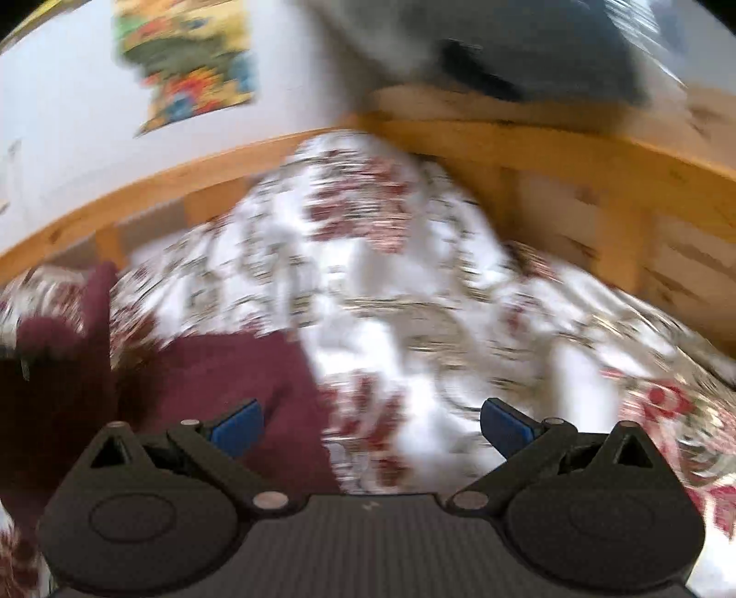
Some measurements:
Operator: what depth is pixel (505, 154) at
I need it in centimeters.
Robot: about 33.7 centimeters
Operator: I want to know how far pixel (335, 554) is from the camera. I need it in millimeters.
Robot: about 44 millimeters
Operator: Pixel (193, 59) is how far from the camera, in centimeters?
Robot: about 43.4 centimeters
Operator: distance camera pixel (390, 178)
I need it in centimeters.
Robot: about 42.9 centimeters
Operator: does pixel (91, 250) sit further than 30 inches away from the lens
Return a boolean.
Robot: false
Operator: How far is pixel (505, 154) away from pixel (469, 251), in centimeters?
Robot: about 12.5 centimeters
